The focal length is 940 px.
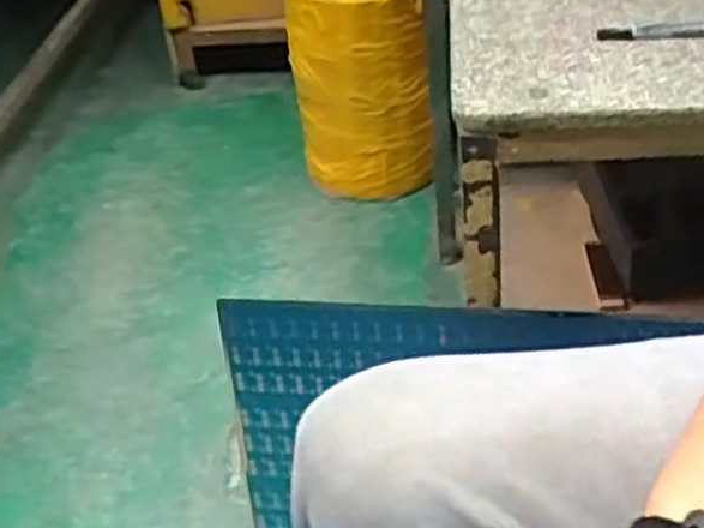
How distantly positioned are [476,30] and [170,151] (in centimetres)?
92.7

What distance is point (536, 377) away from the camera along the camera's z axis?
52.0 centimetres

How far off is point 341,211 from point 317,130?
0.482 ft

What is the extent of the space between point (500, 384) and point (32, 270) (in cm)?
102.7

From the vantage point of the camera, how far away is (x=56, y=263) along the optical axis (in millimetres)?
1410

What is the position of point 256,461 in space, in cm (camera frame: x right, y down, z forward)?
(-9.3, 18.9, 92.2)

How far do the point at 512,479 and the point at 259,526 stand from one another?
52.5 cm

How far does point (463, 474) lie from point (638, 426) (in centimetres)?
9.3

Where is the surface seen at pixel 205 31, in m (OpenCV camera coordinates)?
(-0.269, -0.426, 1.700)

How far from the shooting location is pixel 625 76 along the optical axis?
69.7 centimetres

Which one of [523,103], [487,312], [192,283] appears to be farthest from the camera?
[192,283]

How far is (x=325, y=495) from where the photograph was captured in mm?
523

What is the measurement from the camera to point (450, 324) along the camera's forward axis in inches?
31.11

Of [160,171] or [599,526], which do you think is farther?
[160,171]

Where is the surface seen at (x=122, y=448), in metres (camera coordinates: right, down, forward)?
(-0.266, 0.213, 1.112)

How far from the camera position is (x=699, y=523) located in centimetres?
32.8

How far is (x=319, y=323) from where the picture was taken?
2.682ft

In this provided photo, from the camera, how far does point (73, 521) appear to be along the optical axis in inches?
41.08

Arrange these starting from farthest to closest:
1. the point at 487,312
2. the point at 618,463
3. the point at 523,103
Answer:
1. the point at 487,312
2. the point at 523,103
3. the point at 618,463

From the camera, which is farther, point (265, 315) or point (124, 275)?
point (124, 275)

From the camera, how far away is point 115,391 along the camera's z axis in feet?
3.879

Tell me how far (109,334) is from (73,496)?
0.249 meters
